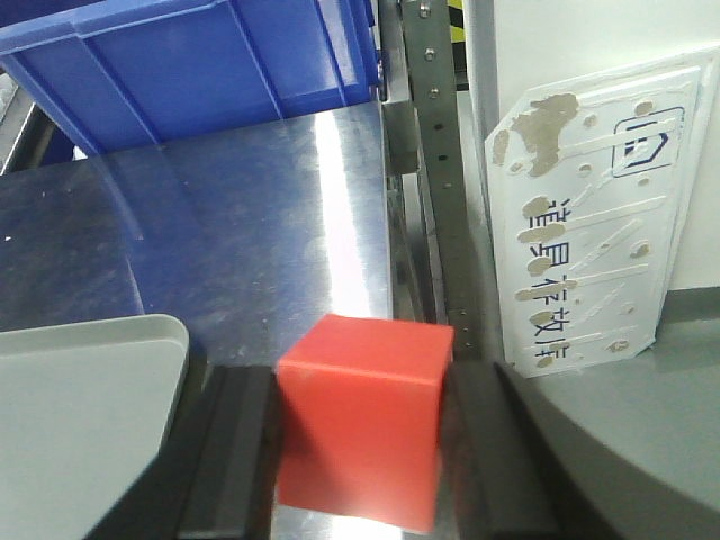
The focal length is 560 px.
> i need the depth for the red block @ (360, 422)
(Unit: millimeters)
I'd say 108 mm.
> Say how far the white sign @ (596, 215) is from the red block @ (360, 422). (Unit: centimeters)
My estimate is 81.2 cm.
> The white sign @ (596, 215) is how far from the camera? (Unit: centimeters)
That's 83.5 cm.
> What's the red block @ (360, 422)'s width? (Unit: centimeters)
3.1 cm, roughly.
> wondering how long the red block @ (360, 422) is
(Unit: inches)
1.7 in end to end.
